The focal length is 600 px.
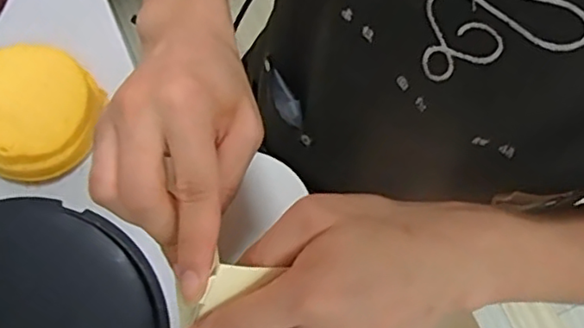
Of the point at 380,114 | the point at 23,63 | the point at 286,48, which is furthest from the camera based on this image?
the point at 23,63

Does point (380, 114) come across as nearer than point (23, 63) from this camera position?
Yes

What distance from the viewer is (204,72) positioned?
301 millimetres

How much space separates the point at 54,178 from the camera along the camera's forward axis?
27.32 inches

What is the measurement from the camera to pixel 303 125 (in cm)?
46.9

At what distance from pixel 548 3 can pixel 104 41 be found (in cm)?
60.8

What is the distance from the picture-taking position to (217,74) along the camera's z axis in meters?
0.31

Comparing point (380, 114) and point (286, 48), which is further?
point (286, 48)

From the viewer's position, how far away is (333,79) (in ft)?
1.34

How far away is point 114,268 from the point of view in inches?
21.10

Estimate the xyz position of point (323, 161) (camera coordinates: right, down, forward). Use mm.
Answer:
(24, -1, 467)

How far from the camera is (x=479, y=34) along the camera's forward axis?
296mm

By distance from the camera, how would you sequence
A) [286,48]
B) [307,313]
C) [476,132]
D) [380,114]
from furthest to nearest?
[286,48] > [380,114] > [476,132] > [307,313]

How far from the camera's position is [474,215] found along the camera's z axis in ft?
1.00

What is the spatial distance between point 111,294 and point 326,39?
12.02 inches

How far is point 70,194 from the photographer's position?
0.70 m

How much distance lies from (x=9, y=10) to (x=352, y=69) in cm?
55.5

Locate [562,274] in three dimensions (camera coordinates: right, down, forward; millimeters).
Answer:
(148, 61, 328)

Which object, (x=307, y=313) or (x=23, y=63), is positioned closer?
(x=307, y=313)

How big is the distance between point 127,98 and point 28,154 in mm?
446

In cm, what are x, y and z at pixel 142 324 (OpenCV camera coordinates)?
(-13.4, 14.5, 52.8)

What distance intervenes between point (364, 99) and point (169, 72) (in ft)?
0.48

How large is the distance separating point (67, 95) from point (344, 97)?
42.2 centimetres
